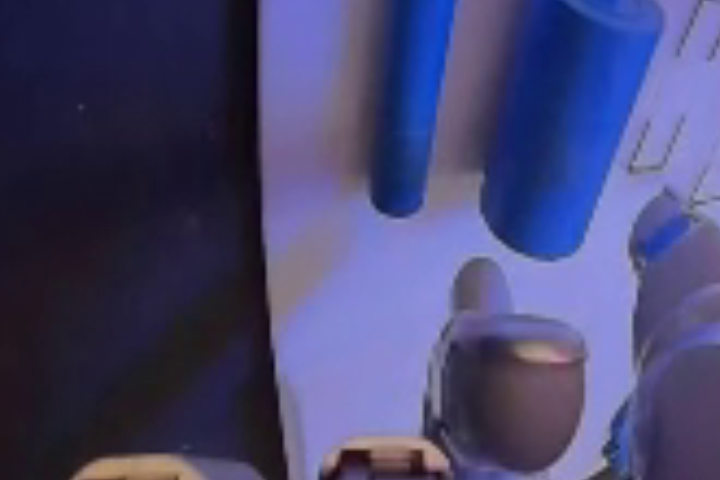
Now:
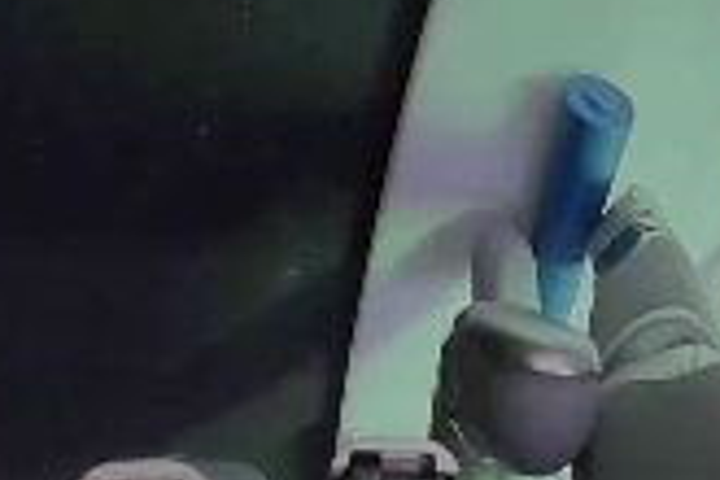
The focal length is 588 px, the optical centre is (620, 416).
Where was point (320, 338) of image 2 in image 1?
[237, 287]
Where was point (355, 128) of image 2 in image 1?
[224, 68]
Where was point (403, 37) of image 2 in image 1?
out of view
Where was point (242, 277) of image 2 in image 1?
[150, 248]
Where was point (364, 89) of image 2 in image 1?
[224, 28]
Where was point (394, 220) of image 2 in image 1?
[279, 145]
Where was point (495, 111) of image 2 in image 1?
[351, 10]
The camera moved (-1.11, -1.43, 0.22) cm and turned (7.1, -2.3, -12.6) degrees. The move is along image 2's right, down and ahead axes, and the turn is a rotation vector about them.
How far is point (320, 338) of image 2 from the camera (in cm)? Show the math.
In image 1: (237, 287)
Lens distortion: too large to triangulate
Depth by eye: about 13.4 cm
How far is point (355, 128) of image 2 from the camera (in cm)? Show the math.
In image 1: (224, 68)
Lens distortion: too large to triangulate
Depth by eye: about 10.1 cm
